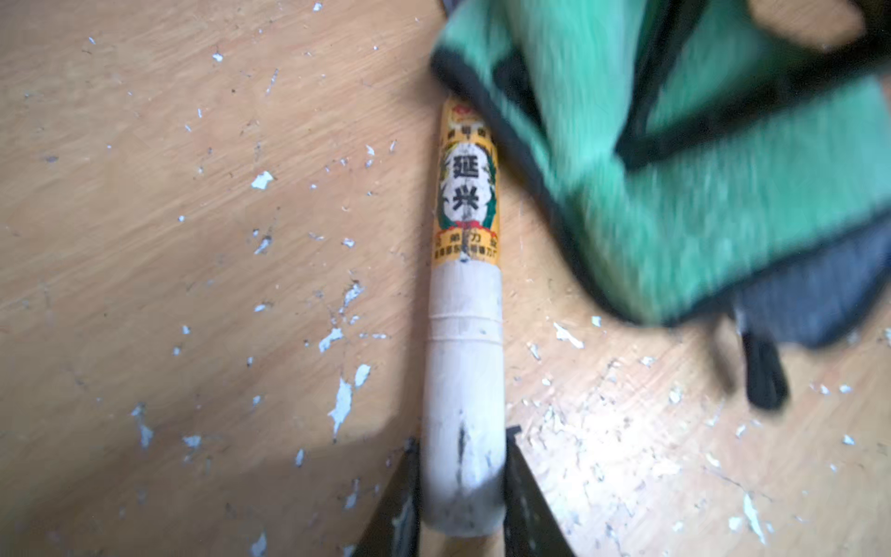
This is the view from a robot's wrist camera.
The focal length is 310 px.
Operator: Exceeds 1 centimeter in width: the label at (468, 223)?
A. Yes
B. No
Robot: A
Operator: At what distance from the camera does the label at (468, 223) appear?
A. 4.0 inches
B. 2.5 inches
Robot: A
